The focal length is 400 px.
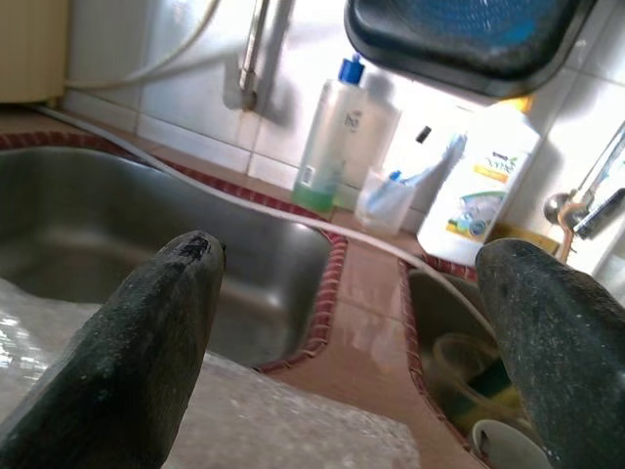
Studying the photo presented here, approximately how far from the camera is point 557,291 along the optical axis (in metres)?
0.073

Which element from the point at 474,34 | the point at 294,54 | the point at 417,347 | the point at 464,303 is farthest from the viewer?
the point at 294,54

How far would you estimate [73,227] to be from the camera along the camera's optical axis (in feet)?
1.798

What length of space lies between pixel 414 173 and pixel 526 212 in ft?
0.640

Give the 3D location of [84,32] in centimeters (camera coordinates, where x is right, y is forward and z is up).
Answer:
(-34.0, 58.2, 29.1)

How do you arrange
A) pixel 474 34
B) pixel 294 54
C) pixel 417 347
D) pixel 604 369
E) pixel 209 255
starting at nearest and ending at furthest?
pixel 604 369, pixel 209 255, pixel 417 347, pixel 474 34, pixel 294 54

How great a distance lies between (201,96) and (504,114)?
421 mm

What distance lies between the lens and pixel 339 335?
0.301m

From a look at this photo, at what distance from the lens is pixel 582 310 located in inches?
2.64

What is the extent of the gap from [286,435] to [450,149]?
1.354 ft

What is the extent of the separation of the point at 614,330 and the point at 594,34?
22.69 inches

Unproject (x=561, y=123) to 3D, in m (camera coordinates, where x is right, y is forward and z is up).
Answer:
(0.334, 0.517, 0.138)

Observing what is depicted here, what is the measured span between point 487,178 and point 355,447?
39.6 cm

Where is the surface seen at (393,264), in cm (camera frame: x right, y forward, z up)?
(9.6, 45.9, -4.3)

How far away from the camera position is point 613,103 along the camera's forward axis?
500 mm

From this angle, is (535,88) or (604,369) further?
(535,88)

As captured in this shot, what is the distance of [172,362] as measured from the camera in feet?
0.224

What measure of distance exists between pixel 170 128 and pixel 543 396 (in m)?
0.624

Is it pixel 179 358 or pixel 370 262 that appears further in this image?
pixel 370 262

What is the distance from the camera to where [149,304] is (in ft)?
0.217

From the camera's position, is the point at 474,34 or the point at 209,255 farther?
the point at 474,34

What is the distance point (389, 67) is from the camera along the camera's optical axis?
525 mm

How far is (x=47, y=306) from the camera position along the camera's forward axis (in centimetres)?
18.4
